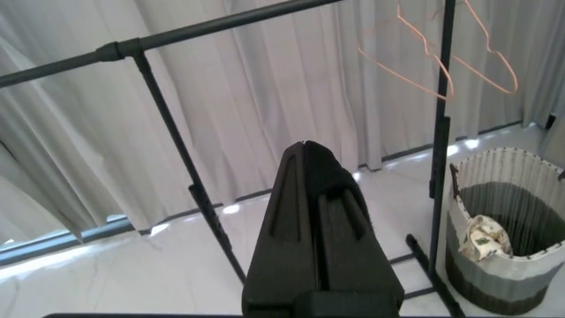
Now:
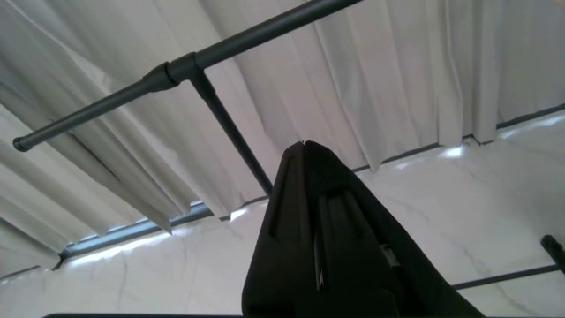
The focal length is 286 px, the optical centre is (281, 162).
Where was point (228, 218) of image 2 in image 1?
[148, 232]
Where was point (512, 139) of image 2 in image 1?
[393, 168]
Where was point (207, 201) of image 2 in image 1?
[128, 212]
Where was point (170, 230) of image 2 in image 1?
[81, 245]
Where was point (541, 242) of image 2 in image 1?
[405, 239]
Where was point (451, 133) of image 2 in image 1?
[350, 163]
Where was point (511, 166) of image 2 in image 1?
[391, 187]
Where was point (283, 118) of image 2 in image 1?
[211, 136]
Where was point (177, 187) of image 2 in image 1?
[97, 198]
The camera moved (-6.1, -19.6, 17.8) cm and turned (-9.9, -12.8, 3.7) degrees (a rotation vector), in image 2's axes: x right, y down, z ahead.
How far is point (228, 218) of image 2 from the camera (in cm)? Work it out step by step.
In image 1: (148, 232)
Lens distortion: small
With the camera's turn undone = (148, 232) rotated by (9.9, 12.8, -3.7) degrees = (225, 184)
Disparity in y = 184 − 218 = -34 px
Pixels from centre = 184 − 162 = 22 px
Depth = (focal length × move down − pixels from centre × move ahead) ÷ disparity = (286 × (-19.6) − 22 × 17.8) ÷ (-34) = (-5605.6 − 391.6) ÷ (-34) = -5997.2 ÷ (-34) = 176.4 cm
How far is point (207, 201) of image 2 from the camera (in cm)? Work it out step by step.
In image 1: (128, 212)
Lens distortion: small
With the camera's turn undone = (128, 212) rotated by (9.9, 12.8, -3.7) degrees = (206, 167)
Disparity in y = 167 − 201 = -34 px
Pixels from centre = 167 − 162 = 5 px
Depth = (focal length × move down − pixels from centre × move ahead) ÷ disparity = (286 × (-19.6) − 5 × 17.8) ÷ (-34) = (-5605.6 − 89) ÷ (-34) = -5694.6 ÷ (-34) = 167.5 cm
